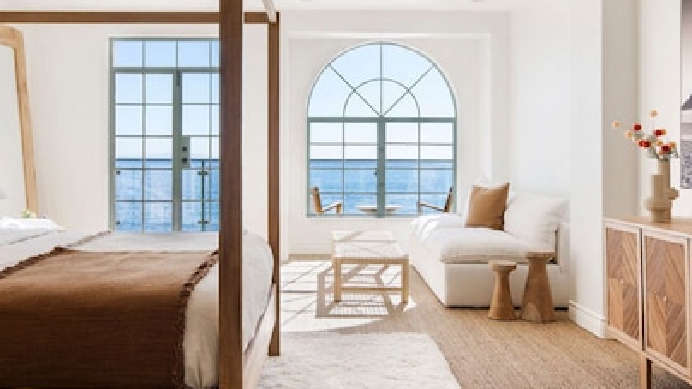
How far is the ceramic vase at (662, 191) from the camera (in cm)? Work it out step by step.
Edge pixels: (668, 160), (657, 222)
True size: about 31.8 cm
Size in pixels = sqrt((668 - 657)^2 + (222 - 160)^2) = 63 px
Focal length: about 680 px
Depth = focal length * true size / size in pixels = 680 * 31.8 / 63 = 343.2 cm
